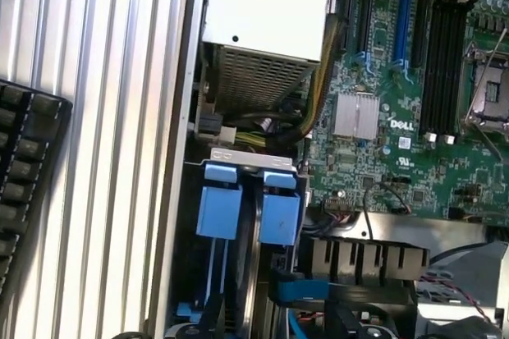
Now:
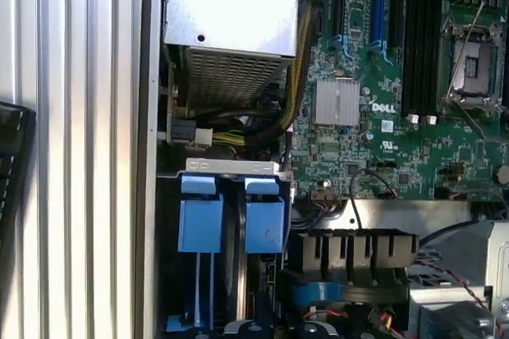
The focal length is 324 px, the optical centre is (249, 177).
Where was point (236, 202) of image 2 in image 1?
[253, 197]
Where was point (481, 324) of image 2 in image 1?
out of view
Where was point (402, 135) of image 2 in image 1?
[419, 152]
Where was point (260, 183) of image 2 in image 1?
[278, 176]
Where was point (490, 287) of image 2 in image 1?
[501, 310]
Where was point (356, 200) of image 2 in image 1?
[369, 213]
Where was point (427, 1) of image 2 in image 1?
[451, 25]
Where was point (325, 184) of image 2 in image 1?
[339, 194]
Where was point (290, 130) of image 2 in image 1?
[309, 136]
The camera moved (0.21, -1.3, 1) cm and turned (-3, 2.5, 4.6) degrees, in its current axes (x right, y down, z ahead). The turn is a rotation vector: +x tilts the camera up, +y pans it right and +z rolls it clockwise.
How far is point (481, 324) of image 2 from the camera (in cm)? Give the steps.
Match in image 1: out of view, so can't triangulate
Depth by eye ≈ 19.3 cm
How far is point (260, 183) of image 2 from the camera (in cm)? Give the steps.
Match in image 1: (278, 176)
Lens distortion: small
Without the rotation = (278, 176) rotated by (3, -2.5, -4.6) degrees = (263, 157)
Disparity in y = 157 − 183 = -26 px
Pixels from centre = 157 − 177 = -20 px
Depth = (focal length × move down − pixels from centre × move ahead) ÷ disparity = (324 × (-1.3) − (-20) × 1) ÷ (-26) = (-421.2 − (-20)) ÷ (-26) = -401.2 ÷ (-26) = 15.4 cm
